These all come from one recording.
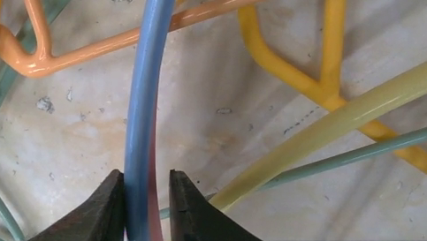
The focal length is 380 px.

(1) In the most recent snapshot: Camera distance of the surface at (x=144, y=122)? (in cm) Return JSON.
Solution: {"result_cm": 11.4}
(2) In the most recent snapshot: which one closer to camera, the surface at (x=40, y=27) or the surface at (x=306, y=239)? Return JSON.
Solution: {"result": "surface at (x=40, y=27)"}
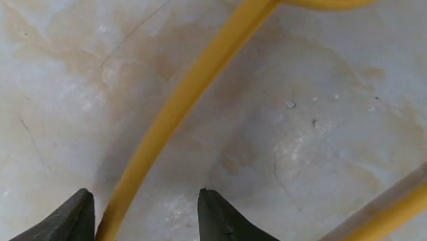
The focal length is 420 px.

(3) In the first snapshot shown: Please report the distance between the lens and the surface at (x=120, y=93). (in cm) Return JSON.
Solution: {"result_cm": 16.7}
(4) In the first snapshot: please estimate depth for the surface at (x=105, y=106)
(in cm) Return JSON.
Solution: {"result_cm": 17.1}
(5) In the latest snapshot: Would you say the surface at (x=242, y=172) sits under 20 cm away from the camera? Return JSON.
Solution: {"result": true}
